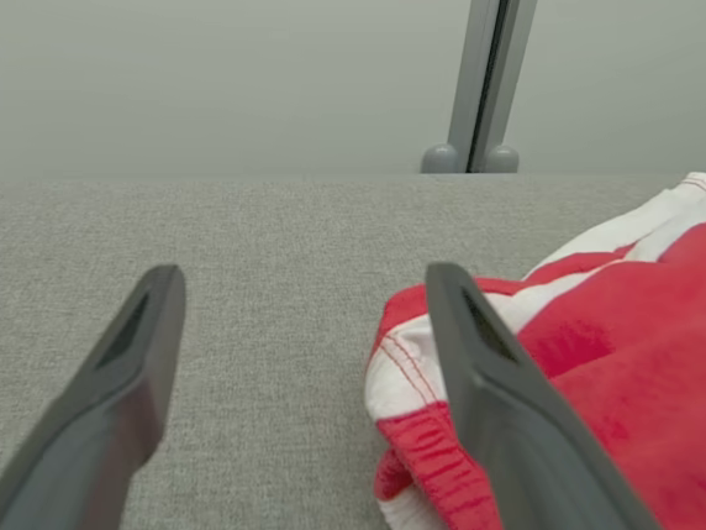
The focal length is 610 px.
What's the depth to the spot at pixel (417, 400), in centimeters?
16.1 centimeters from the camera.
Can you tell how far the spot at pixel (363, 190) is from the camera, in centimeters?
Somewhere near 35.0 centimeters.
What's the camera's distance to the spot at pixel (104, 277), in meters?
Estimated at 0.262 meters.
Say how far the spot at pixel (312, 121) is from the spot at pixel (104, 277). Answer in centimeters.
44.7 centimeters
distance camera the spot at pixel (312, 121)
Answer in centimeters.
That's 67.1 centimeters.
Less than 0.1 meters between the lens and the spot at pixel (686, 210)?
nope
